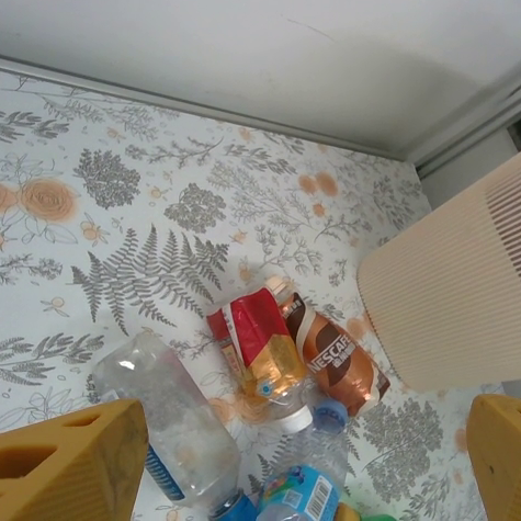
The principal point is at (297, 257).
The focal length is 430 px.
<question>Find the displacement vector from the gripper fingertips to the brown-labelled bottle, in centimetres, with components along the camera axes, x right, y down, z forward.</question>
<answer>4.1, 7.1, 32.4</answer>
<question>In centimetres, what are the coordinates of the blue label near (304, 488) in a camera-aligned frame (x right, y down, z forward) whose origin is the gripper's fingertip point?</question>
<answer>0.3, 13.9, 23.0</answer>
